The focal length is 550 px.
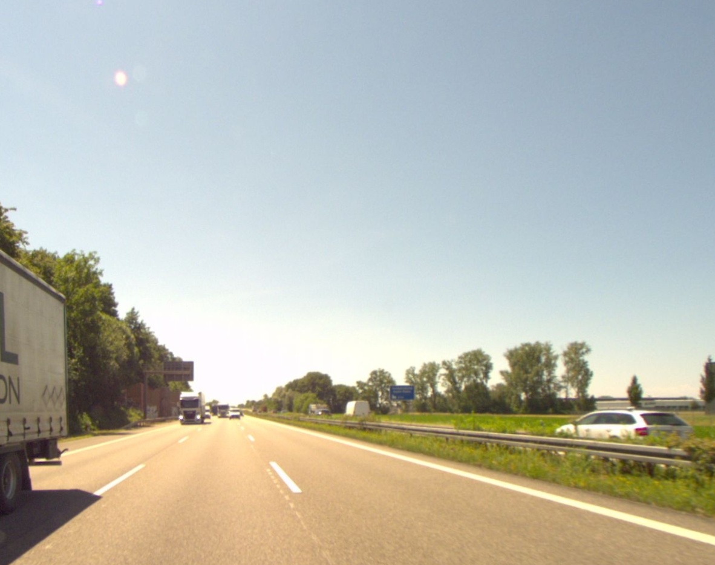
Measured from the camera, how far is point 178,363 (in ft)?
239

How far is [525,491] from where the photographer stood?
424 inches

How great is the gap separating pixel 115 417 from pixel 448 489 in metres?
51.4

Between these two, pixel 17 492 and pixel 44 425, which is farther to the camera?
pixel 44 425

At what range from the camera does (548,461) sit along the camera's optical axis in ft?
45.2

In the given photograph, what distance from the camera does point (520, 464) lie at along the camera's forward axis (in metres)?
13.5

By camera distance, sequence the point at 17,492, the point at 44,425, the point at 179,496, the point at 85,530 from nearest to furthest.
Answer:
the point at 85,530 → the point at 17,492 → the point at 44,425 → the point at 179,496

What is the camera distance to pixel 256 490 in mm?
10374

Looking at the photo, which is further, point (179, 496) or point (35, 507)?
point (179, 496)

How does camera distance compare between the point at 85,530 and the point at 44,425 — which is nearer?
the point at 85,530

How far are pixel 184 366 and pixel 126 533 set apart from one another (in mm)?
69744

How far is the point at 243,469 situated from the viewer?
14216 millimetres

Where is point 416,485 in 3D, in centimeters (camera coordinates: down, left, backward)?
(416, -122, -1151)

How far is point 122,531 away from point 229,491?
380cm

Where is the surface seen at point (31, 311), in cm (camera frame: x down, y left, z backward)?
(33, 552, -857)

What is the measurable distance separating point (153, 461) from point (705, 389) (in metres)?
91.7

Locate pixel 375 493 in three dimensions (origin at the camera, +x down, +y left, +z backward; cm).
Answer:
(396, -37, -1038)

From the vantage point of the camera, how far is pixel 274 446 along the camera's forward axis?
22472mm

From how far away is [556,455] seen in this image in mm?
13760

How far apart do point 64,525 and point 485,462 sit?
36.7 feet

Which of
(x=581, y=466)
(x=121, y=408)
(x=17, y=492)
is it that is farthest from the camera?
(x=121, y=408)

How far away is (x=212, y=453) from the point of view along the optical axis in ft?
62.4

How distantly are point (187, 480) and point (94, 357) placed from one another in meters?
41.0
